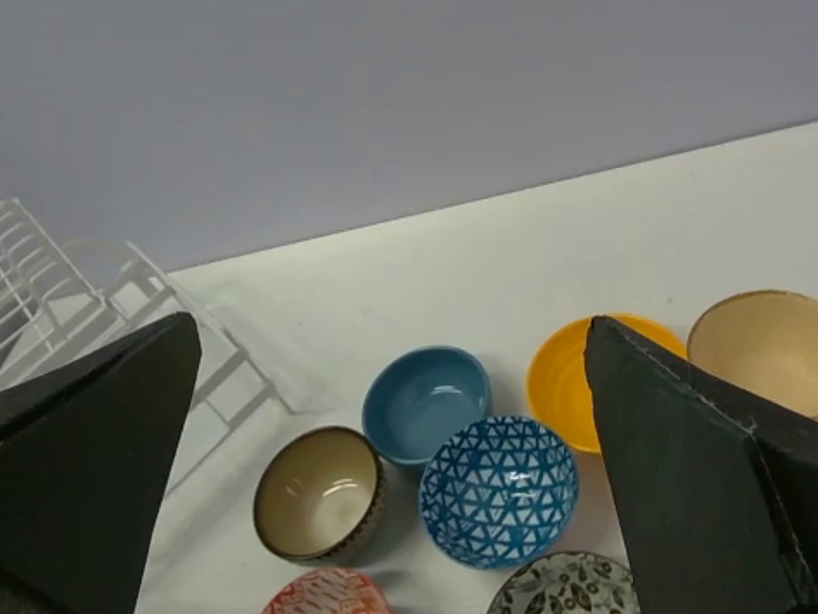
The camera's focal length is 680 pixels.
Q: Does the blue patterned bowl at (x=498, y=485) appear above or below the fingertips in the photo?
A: Below.
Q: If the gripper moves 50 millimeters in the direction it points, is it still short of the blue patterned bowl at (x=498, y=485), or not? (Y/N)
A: Y.
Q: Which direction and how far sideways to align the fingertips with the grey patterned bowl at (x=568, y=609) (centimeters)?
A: right 11.0
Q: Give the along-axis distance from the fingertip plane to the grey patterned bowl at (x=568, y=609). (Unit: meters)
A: 0.022
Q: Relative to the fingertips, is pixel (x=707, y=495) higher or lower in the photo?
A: Lower.
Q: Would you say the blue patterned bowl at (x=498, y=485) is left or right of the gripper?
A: right
